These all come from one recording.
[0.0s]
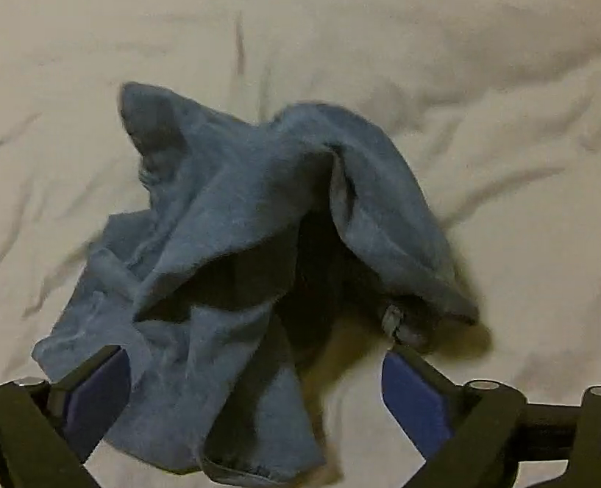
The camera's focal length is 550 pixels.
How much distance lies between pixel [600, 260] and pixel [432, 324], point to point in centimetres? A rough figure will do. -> approx. 14 cm
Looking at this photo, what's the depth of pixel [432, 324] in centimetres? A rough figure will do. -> approx. 40 cm
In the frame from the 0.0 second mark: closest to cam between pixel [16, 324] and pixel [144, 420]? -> pixel [144, 420]
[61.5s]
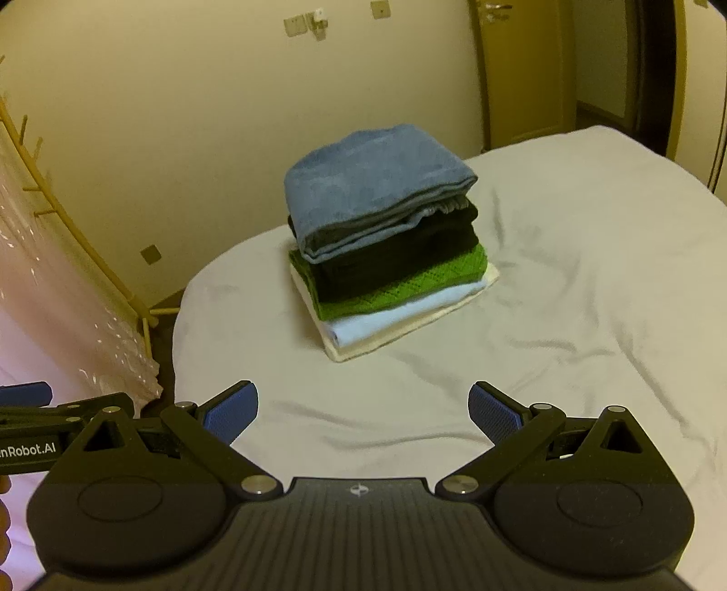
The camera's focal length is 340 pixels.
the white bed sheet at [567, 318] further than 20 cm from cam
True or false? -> true
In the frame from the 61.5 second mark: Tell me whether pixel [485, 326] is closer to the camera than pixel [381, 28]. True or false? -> true
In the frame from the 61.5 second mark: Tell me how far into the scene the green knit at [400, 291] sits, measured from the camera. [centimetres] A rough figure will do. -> approx. 48 cm
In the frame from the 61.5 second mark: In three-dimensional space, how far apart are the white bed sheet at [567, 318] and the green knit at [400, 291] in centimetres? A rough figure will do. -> approx. 27 cm
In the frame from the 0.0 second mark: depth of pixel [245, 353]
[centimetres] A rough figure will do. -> approx. 38 cm
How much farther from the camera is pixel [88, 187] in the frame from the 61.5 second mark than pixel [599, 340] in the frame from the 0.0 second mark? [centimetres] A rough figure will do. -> 68 cm
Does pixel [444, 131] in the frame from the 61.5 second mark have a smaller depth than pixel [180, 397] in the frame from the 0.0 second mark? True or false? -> false
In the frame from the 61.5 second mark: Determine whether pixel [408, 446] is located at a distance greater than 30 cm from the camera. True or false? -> true
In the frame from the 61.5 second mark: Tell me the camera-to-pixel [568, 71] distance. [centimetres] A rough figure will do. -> approx. 143 cm
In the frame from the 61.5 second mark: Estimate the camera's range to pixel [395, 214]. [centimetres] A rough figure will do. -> approx. 39 cm
